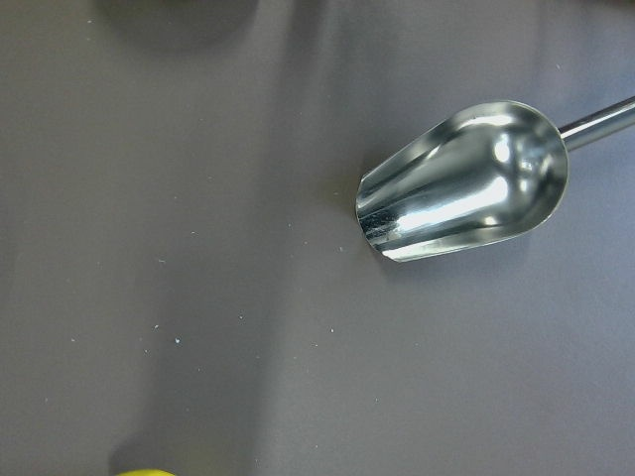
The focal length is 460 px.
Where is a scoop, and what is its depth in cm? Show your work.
Pixel: (481, 178)
Edge pixels: (482, 104), (515, 235)
Size in the image = √((515 - 482)² + (235 - 104)²) = 135 px
Actual size ≈ 9.4 cm
Depth = focal length · actual size / size in the image = 460 · 9.4 / 135 = 32.0 cm
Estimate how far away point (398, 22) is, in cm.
36.3
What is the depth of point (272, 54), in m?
0.361
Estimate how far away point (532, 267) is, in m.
0.351
